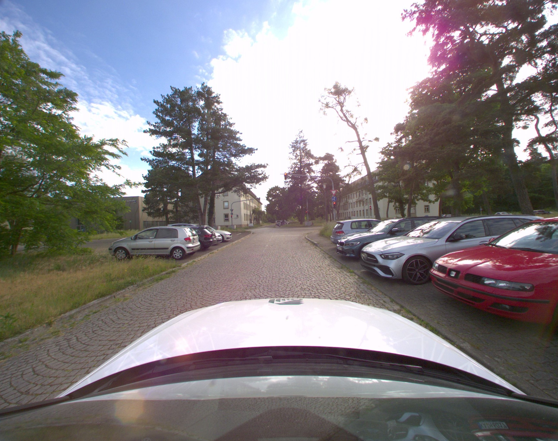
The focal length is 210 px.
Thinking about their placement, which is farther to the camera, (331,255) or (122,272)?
(331,255)

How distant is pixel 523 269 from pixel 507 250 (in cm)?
74

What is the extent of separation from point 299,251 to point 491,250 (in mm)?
7474

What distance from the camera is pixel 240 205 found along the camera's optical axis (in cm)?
5832

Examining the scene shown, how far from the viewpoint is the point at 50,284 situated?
5649mm

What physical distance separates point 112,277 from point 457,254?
8.37 metres

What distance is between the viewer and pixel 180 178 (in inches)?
1075

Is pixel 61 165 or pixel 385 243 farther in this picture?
pixel 61 165

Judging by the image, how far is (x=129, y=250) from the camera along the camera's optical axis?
9.20m

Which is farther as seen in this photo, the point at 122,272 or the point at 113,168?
the point at 113,168

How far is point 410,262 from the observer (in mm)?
4845

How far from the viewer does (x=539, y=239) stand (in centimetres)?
406

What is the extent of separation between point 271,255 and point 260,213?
68.6 meters

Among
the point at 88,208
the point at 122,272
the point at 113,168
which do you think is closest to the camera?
the point at 122,272

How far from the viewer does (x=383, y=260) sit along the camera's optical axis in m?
5.00

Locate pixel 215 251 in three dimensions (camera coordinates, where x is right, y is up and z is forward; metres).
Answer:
(-3.95, -1.85, 12.18)

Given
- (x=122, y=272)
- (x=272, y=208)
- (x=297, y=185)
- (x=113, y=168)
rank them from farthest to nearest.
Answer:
(x=272, y=208) → (x=297, y=185) → (x=113, y=168) → (x=122, y=272)

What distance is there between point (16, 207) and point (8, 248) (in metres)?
2.19

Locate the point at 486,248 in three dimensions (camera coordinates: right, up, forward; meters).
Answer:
(3.53, -0.50, 3.62)

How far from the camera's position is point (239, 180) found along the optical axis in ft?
89.0

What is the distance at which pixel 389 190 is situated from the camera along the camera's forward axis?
33781mm

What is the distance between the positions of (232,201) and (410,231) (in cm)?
5521

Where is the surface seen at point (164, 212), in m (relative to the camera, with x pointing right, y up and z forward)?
(-27.43, 1.48, 48.22)
